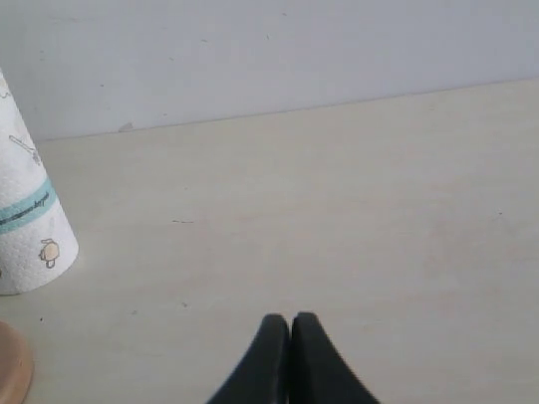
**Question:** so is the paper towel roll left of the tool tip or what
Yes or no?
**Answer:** yes

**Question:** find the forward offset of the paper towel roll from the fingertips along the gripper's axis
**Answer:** 26.9 cm

